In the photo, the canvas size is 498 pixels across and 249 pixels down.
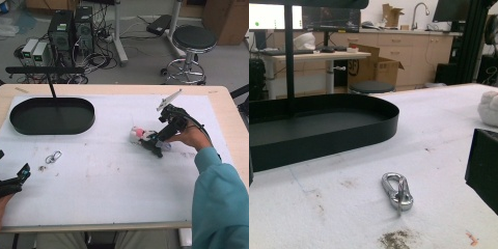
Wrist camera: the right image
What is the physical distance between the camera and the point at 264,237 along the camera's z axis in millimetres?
148

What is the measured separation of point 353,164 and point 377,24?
3173 millimetres

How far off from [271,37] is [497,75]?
3.241 meters

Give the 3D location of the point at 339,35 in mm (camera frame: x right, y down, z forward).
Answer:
(-381, -989, 2479)

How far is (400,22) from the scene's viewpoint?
333.0 cm

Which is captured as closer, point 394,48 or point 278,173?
point 278,173

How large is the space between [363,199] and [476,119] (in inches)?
12.04

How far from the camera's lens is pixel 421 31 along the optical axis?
10.512 ft

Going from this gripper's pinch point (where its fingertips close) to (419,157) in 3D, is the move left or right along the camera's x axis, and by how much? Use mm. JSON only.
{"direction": "right", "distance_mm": 63}

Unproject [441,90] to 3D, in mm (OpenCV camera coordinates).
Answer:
(176, -90, 635)

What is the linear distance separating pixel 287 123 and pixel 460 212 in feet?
0.857

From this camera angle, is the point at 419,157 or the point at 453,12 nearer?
the point at 419,157

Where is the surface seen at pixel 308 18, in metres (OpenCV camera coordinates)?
(-0.514, -0.844, 1.719)

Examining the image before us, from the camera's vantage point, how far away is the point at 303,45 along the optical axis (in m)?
1.710

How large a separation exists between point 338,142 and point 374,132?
0.053 meters

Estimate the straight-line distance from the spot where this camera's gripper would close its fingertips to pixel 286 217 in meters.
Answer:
0.104

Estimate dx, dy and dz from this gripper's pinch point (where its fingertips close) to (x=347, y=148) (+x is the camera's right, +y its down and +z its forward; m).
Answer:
(-0.024, 0.023, 0.164)

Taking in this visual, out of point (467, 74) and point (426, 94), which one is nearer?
point (426, 94)

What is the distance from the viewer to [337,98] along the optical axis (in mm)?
415

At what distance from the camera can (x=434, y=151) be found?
0.298m

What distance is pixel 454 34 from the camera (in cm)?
353.8

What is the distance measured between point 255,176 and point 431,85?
2.572m

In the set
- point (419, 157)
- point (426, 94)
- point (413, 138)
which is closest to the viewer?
point (419, 157)

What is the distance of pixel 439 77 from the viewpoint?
11.099 ft

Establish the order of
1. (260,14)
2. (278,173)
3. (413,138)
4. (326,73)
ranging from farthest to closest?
1. (326,73)
2. (260,14)
3. (413,138)
4. (278,173)

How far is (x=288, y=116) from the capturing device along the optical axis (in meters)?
0.360

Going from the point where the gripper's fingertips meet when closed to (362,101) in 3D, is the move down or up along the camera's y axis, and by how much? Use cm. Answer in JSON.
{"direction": "up", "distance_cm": 5.0}
